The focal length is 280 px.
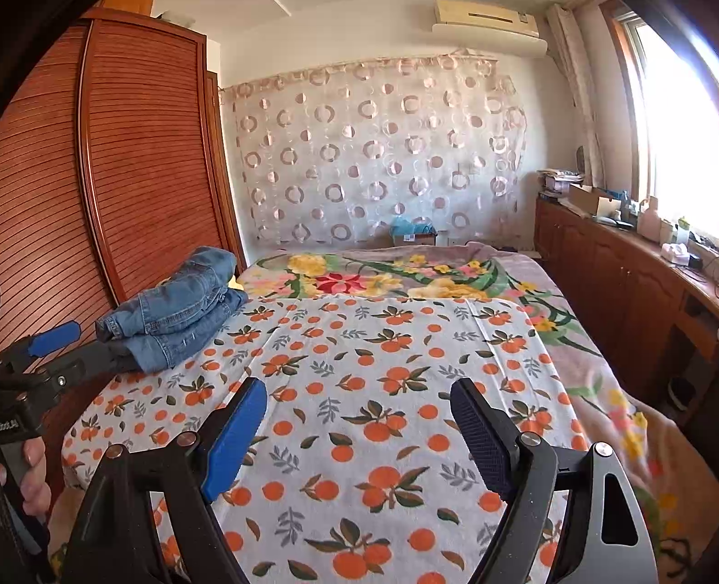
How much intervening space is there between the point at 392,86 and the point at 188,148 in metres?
1.538

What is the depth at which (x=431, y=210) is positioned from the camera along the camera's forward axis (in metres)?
2.167

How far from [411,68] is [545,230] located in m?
1.596

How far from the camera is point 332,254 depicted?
5.197 ft

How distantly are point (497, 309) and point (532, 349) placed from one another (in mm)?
135

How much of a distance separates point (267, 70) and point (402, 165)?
4.626ft

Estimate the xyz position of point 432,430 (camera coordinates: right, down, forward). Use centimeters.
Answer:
(8.1, 15.2, 29.1)

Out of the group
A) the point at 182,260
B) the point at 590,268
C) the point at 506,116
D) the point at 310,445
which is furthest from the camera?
the point at 506,116

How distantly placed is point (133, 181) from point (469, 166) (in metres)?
2.109

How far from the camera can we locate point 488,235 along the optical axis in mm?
2144

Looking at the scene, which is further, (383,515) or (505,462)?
(383,515)

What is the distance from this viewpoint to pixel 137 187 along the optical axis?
2.607 ft

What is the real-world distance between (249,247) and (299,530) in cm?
256.8

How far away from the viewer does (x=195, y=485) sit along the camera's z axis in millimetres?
56

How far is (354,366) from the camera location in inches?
15.85

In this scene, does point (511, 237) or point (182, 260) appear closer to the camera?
point (182, 260)

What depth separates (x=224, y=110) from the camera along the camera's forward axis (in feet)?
6.464

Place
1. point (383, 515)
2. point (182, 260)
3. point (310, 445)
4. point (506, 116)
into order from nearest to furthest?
point (383, 515) < point (310, 445) < point (182, 260) < point (506, 116)

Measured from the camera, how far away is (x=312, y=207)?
2287 millimetres

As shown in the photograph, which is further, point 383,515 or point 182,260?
point 182,260

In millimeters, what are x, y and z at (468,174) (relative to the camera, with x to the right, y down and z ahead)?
(828, -907, 1995)

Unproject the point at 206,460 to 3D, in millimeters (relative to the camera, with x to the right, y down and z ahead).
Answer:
(-46, 49, 67)

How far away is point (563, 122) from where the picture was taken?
1620 millimetres
